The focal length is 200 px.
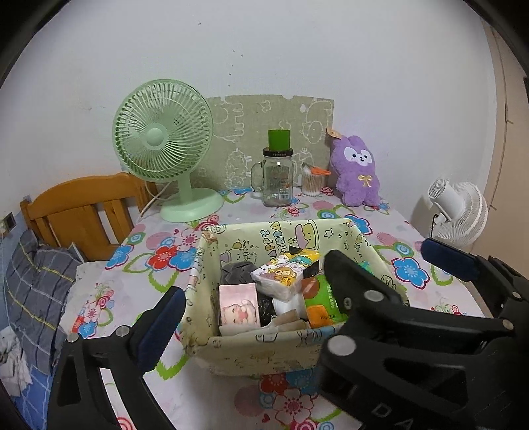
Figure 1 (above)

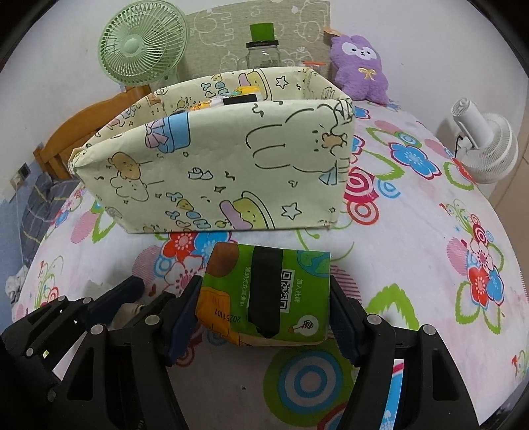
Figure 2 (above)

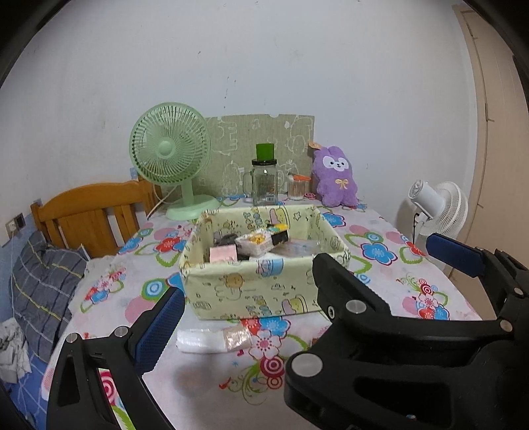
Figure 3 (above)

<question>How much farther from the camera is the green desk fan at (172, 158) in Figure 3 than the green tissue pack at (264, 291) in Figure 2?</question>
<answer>32.3 cm</answer>
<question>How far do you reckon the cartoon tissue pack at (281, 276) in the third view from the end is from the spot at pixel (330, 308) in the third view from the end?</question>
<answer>5.9 cm</answer>
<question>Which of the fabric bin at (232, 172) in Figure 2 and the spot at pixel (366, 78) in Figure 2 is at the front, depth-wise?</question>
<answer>the fabric bin at (232, 172) in Figure 2</answer>
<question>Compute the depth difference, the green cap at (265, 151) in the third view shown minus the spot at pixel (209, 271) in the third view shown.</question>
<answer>33.3 cm</answer>
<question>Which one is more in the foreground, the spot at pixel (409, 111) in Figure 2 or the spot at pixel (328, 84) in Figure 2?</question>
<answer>the spot at pixel (328, 84) in Figure 2</answer>
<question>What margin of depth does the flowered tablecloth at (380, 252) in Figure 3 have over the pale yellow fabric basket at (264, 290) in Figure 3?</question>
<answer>15.5 cm</answer>
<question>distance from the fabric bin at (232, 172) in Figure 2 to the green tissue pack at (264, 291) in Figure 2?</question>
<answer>6.6 cm</answer>
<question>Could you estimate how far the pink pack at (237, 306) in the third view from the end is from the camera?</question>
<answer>19.6 cm</answer>
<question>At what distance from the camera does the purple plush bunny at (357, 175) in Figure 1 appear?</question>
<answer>48.8 cm</answer>
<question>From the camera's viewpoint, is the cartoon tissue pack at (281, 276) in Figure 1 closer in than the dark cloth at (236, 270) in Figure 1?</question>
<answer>yes</answer>
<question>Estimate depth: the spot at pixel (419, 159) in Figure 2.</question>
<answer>20.7 cm</answer>
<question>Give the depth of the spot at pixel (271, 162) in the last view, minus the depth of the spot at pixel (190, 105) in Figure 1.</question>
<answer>24.0 cm</answer>
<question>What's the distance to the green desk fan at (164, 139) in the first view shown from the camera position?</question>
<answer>31.2 cm</answer>
